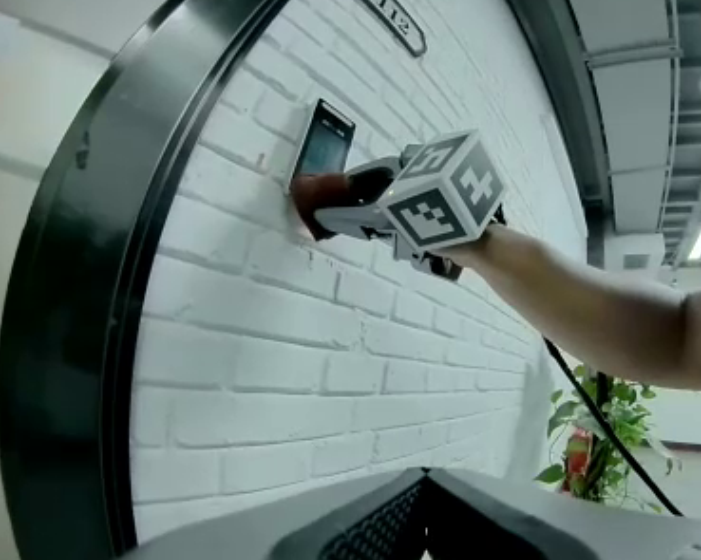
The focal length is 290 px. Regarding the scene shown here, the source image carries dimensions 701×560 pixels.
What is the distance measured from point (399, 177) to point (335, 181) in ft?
0.334

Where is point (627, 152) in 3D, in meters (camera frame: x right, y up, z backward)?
(2.406, 1.336, -1.815)

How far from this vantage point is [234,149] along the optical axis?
34.3 centimetres

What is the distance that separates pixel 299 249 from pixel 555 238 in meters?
1.768

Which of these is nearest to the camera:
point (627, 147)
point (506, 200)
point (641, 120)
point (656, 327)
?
point (656, 327)

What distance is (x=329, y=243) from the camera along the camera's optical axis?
424 millimetres

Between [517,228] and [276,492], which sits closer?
[276,492]

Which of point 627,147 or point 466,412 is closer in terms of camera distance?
point 466,412

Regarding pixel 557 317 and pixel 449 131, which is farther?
pixel 449 131

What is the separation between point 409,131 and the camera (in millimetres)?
561

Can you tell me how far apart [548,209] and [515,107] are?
61.6 centimetres

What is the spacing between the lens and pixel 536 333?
112.4cm

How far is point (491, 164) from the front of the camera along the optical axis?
21.4 centimetres

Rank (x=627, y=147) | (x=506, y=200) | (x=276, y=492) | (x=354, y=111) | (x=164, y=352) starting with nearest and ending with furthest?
1. (x=164, y=352)
2. (x=276, y=492)
3. (x=354, y=111)
4. (x=506, y=200)
5. (x=627, y=147)

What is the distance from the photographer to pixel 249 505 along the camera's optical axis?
29.5 cm

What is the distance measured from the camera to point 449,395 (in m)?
0.598

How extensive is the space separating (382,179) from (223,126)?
0.201m

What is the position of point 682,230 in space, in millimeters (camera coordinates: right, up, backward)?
(4462, 978, -2360)

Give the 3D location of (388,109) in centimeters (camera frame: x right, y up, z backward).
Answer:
(5.8, 33.0, -52.6)

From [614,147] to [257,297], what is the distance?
10.218 ft

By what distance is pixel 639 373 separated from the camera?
0.171 m

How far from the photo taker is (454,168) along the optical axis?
195 millimetres

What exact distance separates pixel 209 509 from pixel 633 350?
0.481 metres
